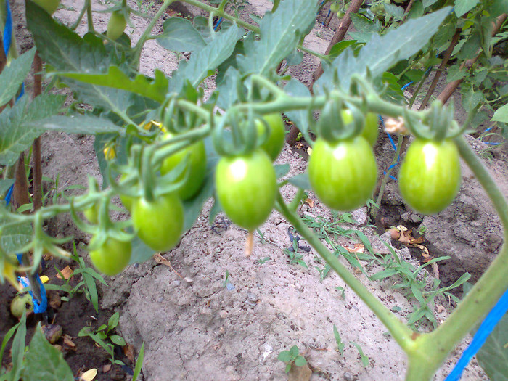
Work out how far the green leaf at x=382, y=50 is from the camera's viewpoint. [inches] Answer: Around 10.3 inches.
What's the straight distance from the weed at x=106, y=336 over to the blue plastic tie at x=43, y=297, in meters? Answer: That's roughly 0.071 meters.
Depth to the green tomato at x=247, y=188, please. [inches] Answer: 8.3 inches or so.
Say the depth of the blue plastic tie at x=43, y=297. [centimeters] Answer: 44.6 centimeters or so.
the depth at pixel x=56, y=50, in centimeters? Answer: Somewhere near 27.4 centimeters.
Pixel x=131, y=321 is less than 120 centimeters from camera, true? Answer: Yes.
